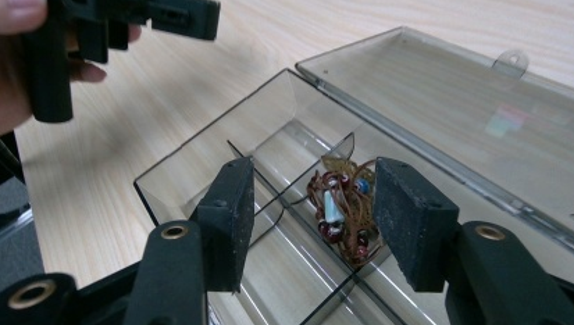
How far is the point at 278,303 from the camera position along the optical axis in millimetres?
164

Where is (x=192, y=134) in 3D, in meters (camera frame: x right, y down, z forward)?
(-0.080, -0.024, 0.256)

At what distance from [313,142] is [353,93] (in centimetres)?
5.5

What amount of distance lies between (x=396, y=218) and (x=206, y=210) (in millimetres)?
52

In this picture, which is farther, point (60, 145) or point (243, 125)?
point (60, 145)

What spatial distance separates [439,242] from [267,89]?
153 mm

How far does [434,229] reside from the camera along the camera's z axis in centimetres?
7.1

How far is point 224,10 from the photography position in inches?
14.25

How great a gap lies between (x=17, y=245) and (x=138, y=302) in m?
1.453

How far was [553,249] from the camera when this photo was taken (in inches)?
5.84

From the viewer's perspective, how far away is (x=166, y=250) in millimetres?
62

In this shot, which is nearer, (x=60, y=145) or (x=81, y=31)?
(x=81, y=31)

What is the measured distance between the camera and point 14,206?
4.063 feet

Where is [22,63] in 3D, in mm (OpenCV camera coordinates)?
(-175, -66, 199)

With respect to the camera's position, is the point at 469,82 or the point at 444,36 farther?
the point at 444,36

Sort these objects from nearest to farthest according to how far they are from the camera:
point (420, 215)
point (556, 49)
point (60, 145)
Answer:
1. point (420, 215)
2. point (556, 49)
3. point (60, 145)

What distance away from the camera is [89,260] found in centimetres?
21.1

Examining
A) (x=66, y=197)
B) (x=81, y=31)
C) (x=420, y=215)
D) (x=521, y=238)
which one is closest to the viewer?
(x=420, y=215)

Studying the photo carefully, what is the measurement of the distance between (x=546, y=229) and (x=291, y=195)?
128 millimetres

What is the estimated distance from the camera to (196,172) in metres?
0.205

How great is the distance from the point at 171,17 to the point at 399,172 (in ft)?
0.546

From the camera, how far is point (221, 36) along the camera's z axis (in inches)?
13.05

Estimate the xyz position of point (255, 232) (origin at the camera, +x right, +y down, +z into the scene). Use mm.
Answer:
(-20, 44, 190)
